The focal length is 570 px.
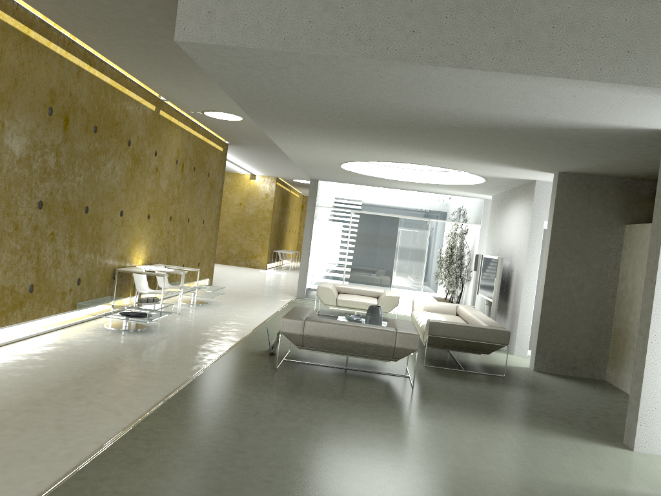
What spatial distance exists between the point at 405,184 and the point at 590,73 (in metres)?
7.89

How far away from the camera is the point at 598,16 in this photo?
3.74m

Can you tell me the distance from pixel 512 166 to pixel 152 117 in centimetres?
537

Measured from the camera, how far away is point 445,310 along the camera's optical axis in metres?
9.61

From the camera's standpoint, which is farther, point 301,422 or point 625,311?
point 625,311

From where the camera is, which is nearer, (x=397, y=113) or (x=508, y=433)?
(x=508, y=433)

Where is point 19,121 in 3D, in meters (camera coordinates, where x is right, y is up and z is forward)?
(-3.03, 1.23, 5.59)

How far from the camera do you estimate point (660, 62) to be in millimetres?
3720

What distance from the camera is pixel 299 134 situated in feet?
23.4

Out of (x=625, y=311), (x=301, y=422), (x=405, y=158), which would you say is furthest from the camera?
(x=405, y=158)

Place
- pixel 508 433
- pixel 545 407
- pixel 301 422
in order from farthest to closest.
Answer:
1. pixel 545 407
2. pixel 508 433
3. pixel 301 422

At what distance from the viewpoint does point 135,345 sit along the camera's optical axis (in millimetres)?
6480

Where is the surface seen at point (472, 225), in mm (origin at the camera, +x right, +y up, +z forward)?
(3412, 536, 13785)

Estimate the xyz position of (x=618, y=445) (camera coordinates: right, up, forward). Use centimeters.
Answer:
(247, -169, 490)

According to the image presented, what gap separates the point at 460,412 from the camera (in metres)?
5.34

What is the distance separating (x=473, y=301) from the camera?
11.3m

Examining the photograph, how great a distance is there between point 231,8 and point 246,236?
1659 cm

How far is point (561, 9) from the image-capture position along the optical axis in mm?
3758

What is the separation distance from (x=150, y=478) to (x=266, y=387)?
2188 mm

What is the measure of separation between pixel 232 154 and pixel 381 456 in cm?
1218

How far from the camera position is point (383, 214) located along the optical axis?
12.8 meters

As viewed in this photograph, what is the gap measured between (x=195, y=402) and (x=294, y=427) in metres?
0.90
